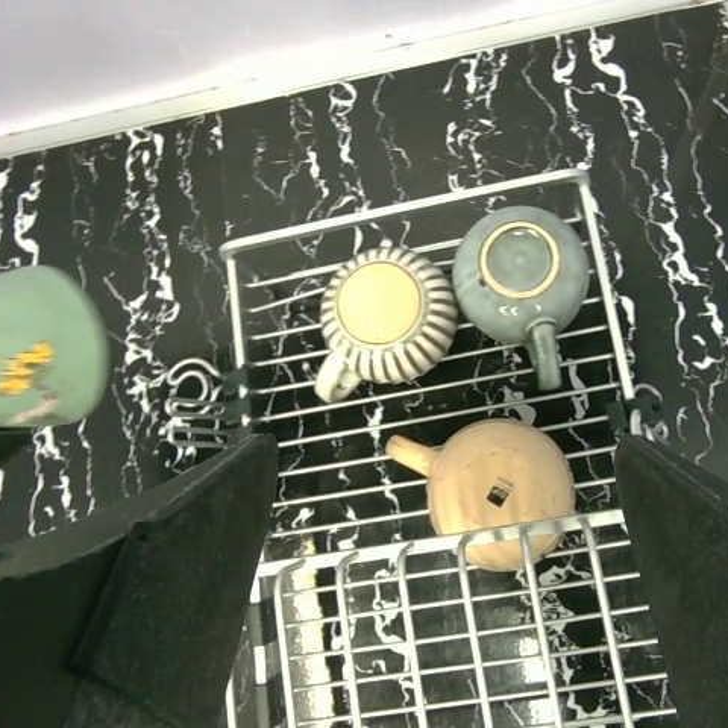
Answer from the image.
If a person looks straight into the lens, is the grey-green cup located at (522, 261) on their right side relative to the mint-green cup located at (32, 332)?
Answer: no
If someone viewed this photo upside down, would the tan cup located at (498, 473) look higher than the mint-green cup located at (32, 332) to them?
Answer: yes
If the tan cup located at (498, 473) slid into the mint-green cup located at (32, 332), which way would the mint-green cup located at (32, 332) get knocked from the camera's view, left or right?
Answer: left
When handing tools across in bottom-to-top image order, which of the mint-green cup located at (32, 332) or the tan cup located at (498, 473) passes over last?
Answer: the mint-green cup
